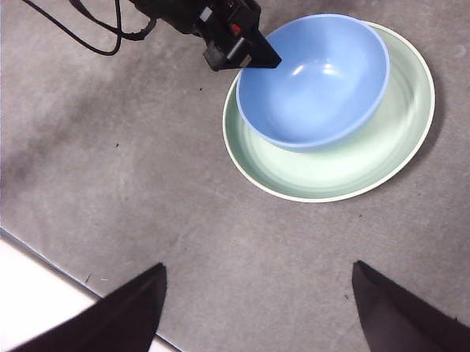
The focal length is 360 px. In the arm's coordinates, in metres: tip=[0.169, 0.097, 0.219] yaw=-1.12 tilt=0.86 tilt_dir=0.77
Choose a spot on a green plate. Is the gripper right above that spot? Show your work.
Green plate: pixel (351, 167)
Going straight down, the gripper lands at: (340, 320)
Error right in the picture: about 0.024 m
Error up in the picture: about 0.134 m
Picture right, in the arm's axes = (cos(yaw), sin(yaw)) = (cos(-1.12), sin(-1.12)) = (0.436, -0.900)
Picture up, in the arm's axes = (-sin(yaw), cos(yaw)) = (0.900, 0.436)
Move = error right * picture right + error up * picture up = 0.024 * (0.436, -0.900) + 0.134 * (0.900, 0.436) = (0.131, 0.037) m
Goal = tip + move = (0.169, 0.097) + (0.131, 0.037) = (0.300, 0.134) m
Length of the move = sqrt(0.131^2 + 0.037^2) = 0.136 m
Lined up (within 0.02 m)? 0.136 >= 0.02, so no
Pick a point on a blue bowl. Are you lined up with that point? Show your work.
Blue bowl: pixel (302, 104)
Going straight down, the gripper lands at: (340, 320)
Error right in the picture: about -0.018 m
Error up in the picture: about 0.213 m
Picture right, in the arm's axes = (cos(yaw), sin(yaw)) = (cos(-1.12), sin(-1.12)) = (0.436, -0.900)
Picture up, in the arm's axes = (-sin(yaw), cos(yaw)) = (0.900, 0.436)
Move = error right * picture right + error up * picture up = -0.018 * (0.436, -0.900) + 0.213 * (0.900, 0.436) = (0.184, 0.109) m
Goal = tip + move = (0.169, 0.097) + (0.184, 0.109) = (0.353, 0.206) m
Length of the move = sqrt(0.184^2 + 0.109^2) = 0.214 m
Lined up (within 0.02 m)? 0.214 >= 0.02, so no
